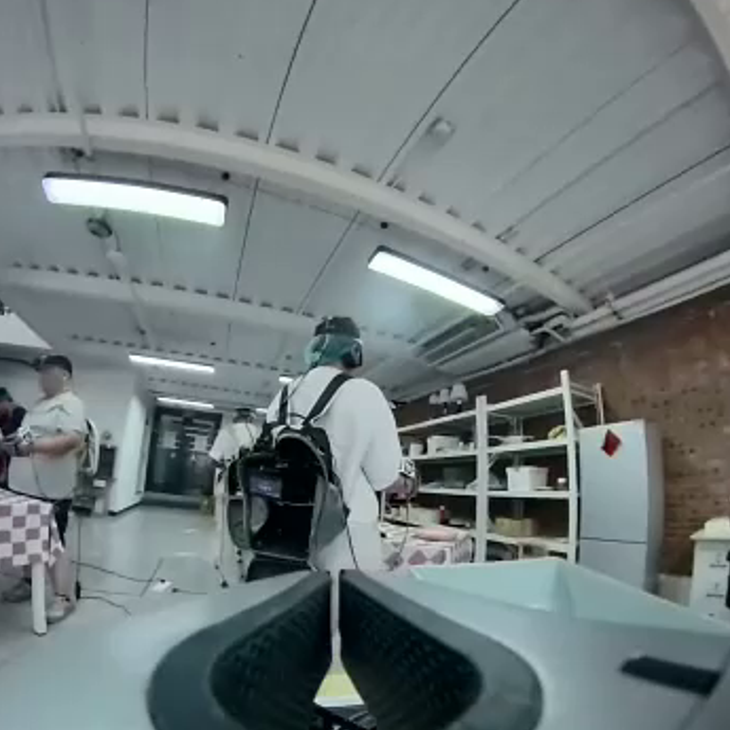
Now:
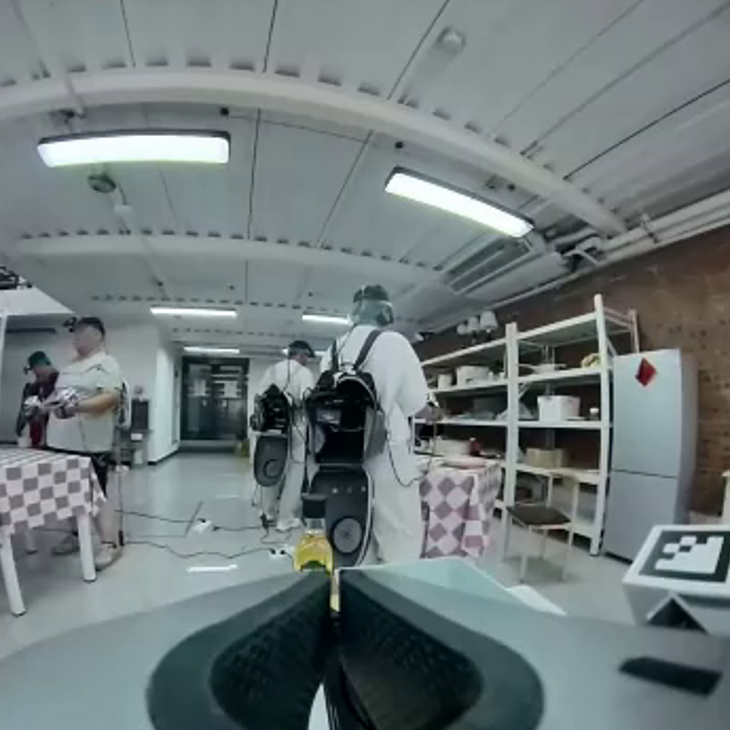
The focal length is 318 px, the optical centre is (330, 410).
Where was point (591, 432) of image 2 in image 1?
[559, 502]
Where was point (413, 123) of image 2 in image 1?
[399, 205]
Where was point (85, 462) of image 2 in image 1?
[46, 508]
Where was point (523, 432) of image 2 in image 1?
[493, 502]
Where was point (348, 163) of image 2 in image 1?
[334, 239]
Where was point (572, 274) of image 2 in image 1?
[539, 349]
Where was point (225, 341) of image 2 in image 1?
[200, 395]
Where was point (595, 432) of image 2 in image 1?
[563, 502]
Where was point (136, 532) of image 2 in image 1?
[91, 586]
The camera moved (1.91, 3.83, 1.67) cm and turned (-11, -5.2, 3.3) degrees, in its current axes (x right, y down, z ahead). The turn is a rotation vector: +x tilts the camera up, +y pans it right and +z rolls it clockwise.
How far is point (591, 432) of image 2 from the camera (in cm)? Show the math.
Match in image 1: (559, 502)
Lens distortion: too large to triangulate
Estimated depth ≈ 257.6 cm
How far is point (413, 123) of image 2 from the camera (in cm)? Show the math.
Match in image 1: (399, 205)
Lens distortion: too large to triangulate
Estimated depth ≈ 147.9 cm
